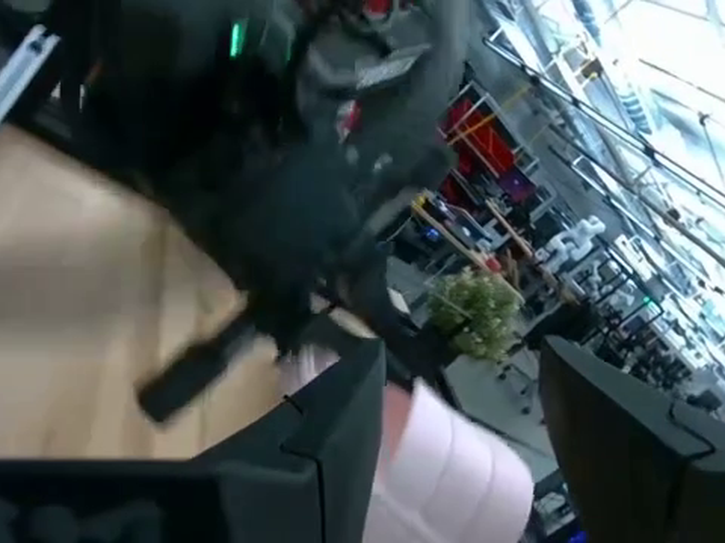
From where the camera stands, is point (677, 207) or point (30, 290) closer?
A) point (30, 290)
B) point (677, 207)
A
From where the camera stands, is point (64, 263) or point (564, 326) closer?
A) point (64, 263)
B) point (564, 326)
A
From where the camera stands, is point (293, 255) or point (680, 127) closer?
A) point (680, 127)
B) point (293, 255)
B
